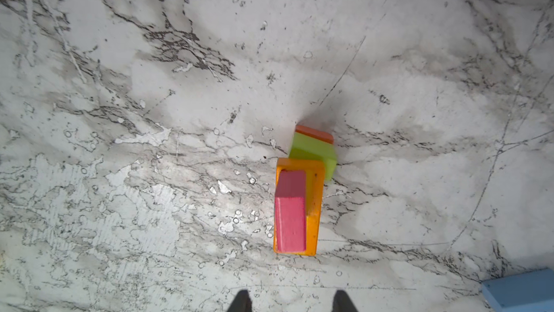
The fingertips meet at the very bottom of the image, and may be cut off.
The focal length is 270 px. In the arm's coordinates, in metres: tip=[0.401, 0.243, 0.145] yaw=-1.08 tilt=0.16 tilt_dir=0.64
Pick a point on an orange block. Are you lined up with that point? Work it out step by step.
Orange block: at (315, 205)
Where the gripper would land: (292, 235)
Error right in the image ≈ 0.013 m
Error up in the image ≈ 0.000 m
Image right, in the arm's axes = (cos(yaw), sin(yaw)) = (cos(-1.08), sin(-1.08)) = (0.471, -0.882)
Image up, in the arm's axes = (-sin(yaw), cos(yaw)) = (0.882, 0.471)
Move = error right × image right + error up × image up = 0.013 × (0.471, -0.882) + 0.000 × (0.882, 0.471) = (0.006, -0.011) m
New position = tip + move = (0.401, 0.243) + (0.006, -0.011) = (0.407, 0.232) m
Length of the move = √(0.006² + (-0.011)²) = 0.013 m
Lined up (within 0.02 m)? 0.013 < 0.02, so yes
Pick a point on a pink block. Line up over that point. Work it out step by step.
Pink block: at (290, 214)
Where the gripper would land: (292, 235)
Error right in the image ≈ -0.001 m
Error up in the image ≈ 0.012 m
Image right, in the arm's axes = (cos(yaw), sin(yaw)) = (cos(-1.08), sin(-1.08)) = (0.471, -0.882)
Image up, in the arm's axes = (-sin(yaw), cos(yaw)) = (0.882, 0.471)
Move = error right × image right + error up × image up = -0.001 × (0.471, -0.882) + 0.012 × (0.882, 0.471) = (0.010, 0.007) m
New position = tip + move = (0.401, 0.243) + (0.010, 0.007) = (0.411, 0.250) m
Length of the move = √(0.010² + 0.007²) = 0.012 m
Lined up already (within 0.02 m)? 0.012 < 0.02, so yes
